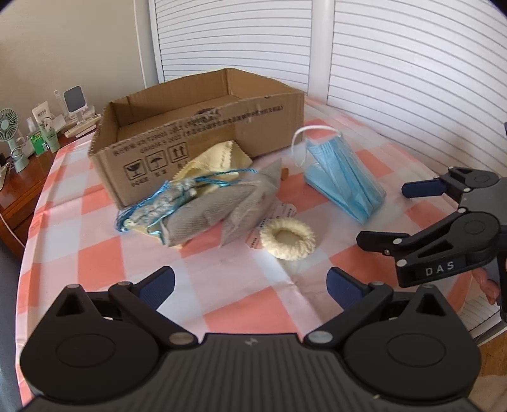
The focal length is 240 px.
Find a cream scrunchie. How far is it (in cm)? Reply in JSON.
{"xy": [305, 246], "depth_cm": 18.4}
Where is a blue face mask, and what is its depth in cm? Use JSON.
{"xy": [336, 173], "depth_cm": 19.8}
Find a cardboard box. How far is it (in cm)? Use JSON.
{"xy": [150, 132], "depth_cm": 20.0}
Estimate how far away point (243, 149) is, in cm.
26.9
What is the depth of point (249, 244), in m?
0.202
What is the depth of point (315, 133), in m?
0.343
